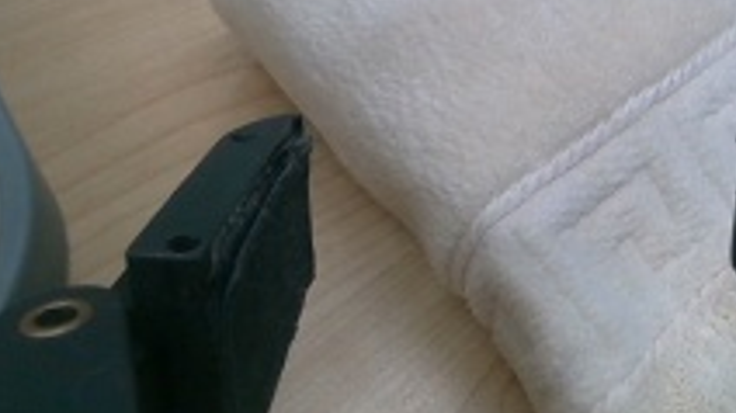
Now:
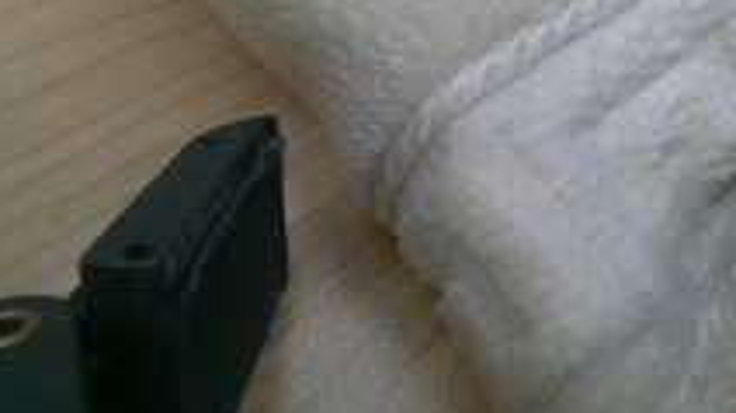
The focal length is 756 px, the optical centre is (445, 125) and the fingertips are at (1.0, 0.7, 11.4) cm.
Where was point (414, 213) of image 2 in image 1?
[472, 282]
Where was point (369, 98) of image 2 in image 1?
[443, 219]
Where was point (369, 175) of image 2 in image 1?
[447, 262]
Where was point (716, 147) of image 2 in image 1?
[652, 235]
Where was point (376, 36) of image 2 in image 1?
[445, 186]
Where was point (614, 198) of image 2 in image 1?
[584, 270]
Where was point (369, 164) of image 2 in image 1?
[447, 256]
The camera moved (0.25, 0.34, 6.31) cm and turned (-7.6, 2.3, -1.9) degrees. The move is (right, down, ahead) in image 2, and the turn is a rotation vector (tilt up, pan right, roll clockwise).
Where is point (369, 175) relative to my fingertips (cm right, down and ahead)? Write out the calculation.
Match in image 1: (447, 262)
Lens distortion: small
Without the rotation = (447, 262) rotated by (7.6, -2.3, 1.9) degrees = (414, 160)
Parallax in x = 414 - 369 = 45 px
Pixels from centre = 414 - 445 = -31 px
Depth = (focal length · move right - pixels from centre · move ahead) / parallax = (756 · 0.25 - (-31) · 6.31) / 45 = (189 - (-195.61)) / 45 = 384.61 / 45 = 8.5 cm
Right of the camera = (x - centre x) · depth / focal length = (369 - 445) · 8.5 / 756 = -0.9 cm
Down from the camera = (y - centre y) · depth / focal length = (175 - 125) · 8.5 / 756 = 0.6 cm
Offset = (right, down, depth) - fingertips = (-0.9, 0.6, 8.5) - (1.0, 0.7, 11.4) = (-1.9, -0.1, -2.9) cm
If I closed now, would that point be between the fingertips? maybe
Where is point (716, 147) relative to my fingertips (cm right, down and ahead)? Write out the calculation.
Match in image 1: (652, 235)
Lens distortion: small
Without the rotation = (652, 235) rotated by (7.6, -2.3, 1.9) degrees = (616, 140)
Parallax in x = 616 - 716 = -100 px
Pixels from centre = 616 - 445 = 171 px
Depth = (focal length · move right - pixels from centre · move ahead) / parallax = (756 · 0.25 - 171 · 6.31) / (-100) = (189 - 1079.01) / (-100) = -890.01 / (-100) = 8.9 cm
Right of the camera = (x - centre x) · depth / focal length = (716 - 445) · 8.9 / 756 = 3.2 cm
Down from the camera = (y - centre y) · depth / focal length = (147 - 125) · 8.9 / 756 = 0.3 cm
Offset = (right, down, depth) - fingertips = (3.2, 0.3, 8.9) - (1.0, 0.7, 11.4) = (2.2, -0.4, -2.5) cm
If I closed now, would that point be between the fingertips? maybe
